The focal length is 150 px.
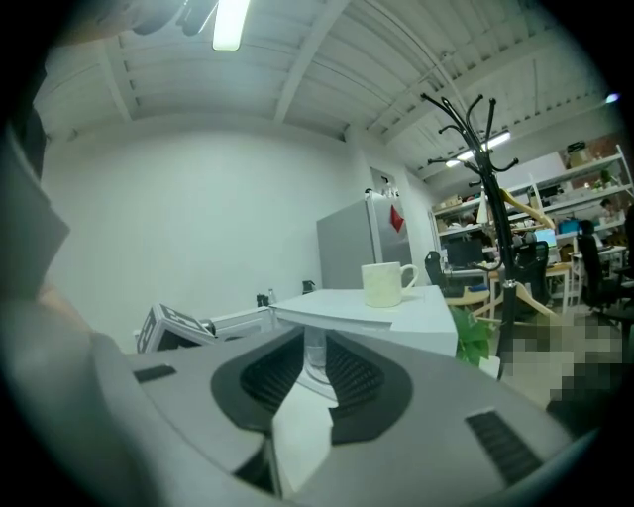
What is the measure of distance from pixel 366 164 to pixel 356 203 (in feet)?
3.174

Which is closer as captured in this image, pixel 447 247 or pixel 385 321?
pixel 385 321

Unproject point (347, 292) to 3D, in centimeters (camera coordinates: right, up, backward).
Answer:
(10.9, -14.3, -50.1)

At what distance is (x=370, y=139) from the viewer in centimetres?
169.4

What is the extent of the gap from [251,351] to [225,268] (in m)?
1.077

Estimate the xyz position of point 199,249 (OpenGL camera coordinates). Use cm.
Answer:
(-81.2, 1.7, -89.0)

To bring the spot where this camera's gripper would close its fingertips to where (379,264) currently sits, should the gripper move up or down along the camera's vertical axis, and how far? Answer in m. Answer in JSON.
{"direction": "up", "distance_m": 0.026}

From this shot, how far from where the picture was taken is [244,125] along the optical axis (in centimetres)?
115.2

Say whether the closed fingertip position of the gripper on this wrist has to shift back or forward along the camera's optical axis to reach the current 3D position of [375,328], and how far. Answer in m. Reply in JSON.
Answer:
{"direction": "forward", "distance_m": 0.130}

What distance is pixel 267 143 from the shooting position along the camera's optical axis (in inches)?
48.87

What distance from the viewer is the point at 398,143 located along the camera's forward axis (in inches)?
78.41

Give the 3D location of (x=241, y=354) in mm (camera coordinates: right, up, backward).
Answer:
(-38, -52, -62)

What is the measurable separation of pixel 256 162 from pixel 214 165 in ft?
1.175

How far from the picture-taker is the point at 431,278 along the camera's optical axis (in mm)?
1788

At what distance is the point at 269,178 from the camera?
120.1 centimetres

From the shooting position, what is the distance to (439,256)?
1.911 m

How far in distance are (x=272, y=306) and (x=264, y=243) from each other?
2.539 feet

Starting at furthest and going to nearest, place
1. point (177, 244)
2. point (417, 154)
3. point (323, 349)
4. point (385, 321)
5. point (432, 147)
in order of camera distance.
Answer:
point (417, 154)
point (432, 147)
point (177, 244)
point (323, 349)
point (385, 321)

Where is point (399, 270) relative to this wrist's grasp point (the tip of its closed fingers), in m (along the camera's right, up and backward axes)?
(0.184, 0.012, -0.182)

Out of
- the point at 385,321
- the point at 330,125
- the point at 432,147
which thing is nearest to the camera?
the point at 385,321

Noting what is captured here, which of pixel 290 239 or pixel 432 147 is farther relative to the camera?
pixel 432 147

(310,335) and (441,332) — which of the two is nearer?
(441,332)

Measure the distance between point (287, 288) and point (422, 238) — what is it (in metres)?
2.472

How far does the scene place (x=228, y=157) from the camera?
41.47 inches

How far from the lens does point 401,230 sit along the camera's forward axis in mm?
977

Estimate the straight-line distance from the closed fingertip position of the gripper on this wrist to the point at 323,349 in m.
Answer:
0.351

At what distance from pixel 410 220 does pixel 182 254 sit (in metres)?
2.418
